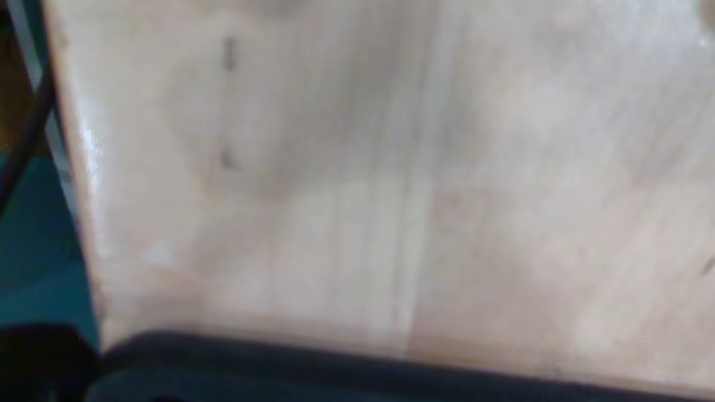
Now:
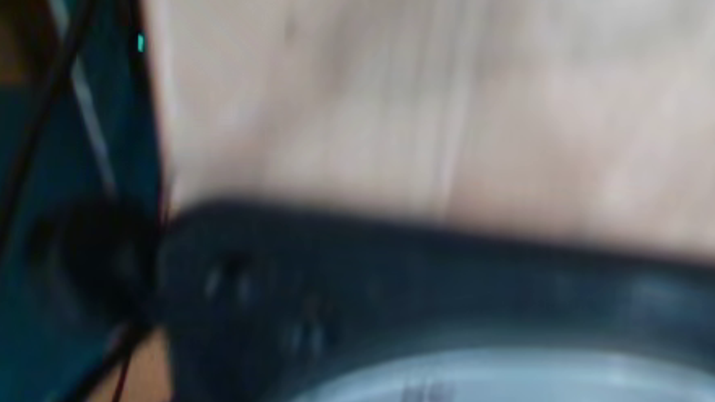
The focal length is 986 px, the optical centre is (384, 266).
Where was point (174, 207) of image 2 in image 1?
[106, 342]
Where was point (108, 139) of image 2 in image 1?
hidden
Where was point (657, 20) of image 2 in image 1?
[632, 150]
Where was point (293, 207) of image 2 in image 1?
[237, 341]
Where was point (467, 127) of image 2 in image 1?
[425, 260]
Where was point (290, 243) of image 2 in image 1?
[233, 382]
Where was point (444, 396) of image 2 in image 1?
out of view
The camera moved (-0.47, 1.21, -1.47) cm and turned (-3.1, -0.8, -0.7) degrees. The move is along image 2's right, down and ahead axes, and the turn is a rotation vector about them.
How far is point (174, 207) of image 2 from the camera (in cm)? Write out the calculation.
Match in image 1: (106, 342)
Lens distortion: small
Without the rotation = (106, 342) rotated by (3.1, 0.8, 0.7) degrees = (121, 285)
Parallax in y = 285 - 207 = 78 px
Pixels from centre = 285 - 266 = 19 px
Depth = (focal length × move down - pixels from centre × move ahead) / parallax = (986 × 1.21 - 19 × (-1.47)) / 78 = (1193.06 - (-27.93)) / 78 = 1220.99 / 78 = 15.7 cm
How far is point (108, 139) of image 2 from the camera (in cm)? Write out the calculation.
Match in image 1: hidden, so can't triangulate
Estimated depth ≈ 118.9 cm
